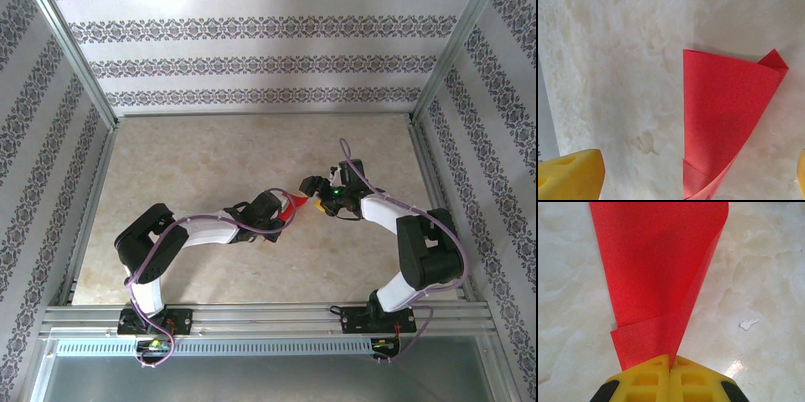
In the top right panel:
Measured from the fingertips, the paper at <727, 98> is 7.5 centimetres away.
